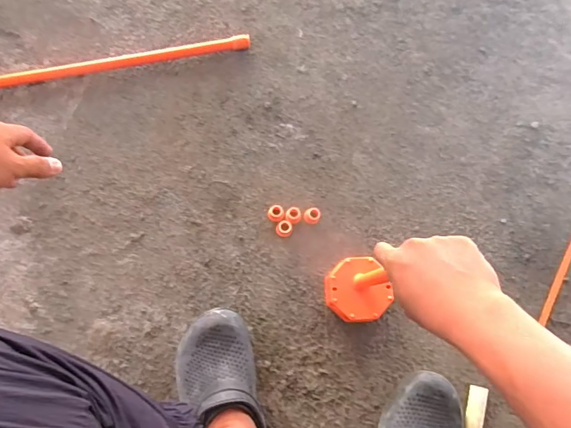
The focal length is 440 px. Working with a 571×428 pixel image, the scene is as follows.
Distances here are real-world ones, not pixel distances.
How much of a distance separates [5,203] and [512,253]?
34.00 inches

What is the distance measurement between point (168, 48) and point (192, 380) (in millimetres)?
590

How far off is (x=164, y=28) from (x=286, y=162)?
357 mm

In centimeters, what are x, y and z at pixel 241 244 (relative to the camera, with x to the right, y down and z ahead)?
(-7.4, 5.2, 74.2)

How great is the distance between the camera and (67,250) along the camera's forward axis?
73.0 centimetres

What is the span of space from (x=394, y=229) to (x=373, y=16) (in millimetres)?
419

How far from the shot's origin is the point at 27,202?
742mm

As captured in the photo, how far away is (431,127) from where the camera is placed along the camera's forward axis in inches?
31.89

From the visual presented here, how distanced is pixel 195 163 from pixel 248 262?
19.8 centimetres

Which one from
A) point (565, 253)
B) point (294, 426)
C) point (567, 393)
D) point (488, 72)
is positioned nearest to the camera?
point (567, 393)

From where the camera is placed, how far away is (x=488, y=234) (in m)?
0.75

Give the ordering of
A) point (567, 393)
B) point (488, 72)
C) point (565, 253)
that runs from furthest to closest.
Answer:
point (488, 72) → point (565, 253) → point (567, 393)

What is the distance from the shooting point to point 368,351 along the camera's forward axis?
71.3 cm

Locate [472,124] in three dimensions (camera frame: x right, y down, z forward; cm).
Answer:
(34.1, -16.2, 80.8)

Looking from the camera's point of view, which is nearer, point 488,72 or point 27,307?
point 27,307

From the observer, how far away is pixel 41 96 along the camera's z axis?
78.8cm

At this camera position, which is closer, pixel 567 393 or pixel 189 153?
pixel 567 393

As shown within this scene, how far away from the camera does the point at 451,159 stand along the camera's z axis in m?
0.79

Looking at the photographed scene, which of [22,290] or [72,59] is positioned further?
[72,59]

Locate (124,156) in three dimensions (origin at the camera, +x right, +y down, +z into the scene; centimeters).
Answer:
(-28.5, -10.2, 77.1)

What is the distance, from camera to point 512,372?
305 millimetres

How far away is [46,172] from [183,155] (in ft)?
1.06

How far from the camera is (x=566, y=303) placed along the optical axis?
2.412 ft
